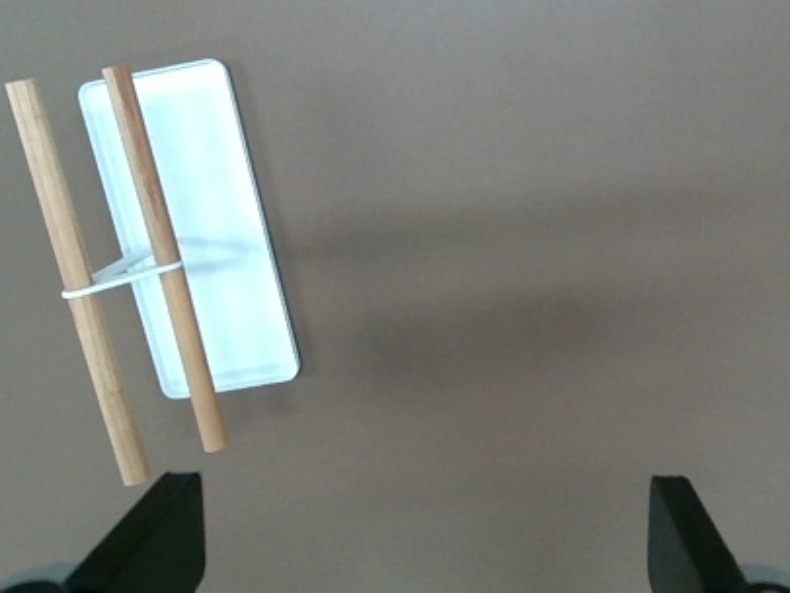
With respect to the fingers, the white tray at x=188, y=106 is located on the left.
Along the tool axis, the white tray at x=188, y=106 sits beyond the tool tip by 14.5 inches.
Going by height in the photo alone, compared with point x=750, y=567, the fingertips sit higher.
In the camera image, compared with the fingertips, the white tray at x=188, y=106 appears higher.
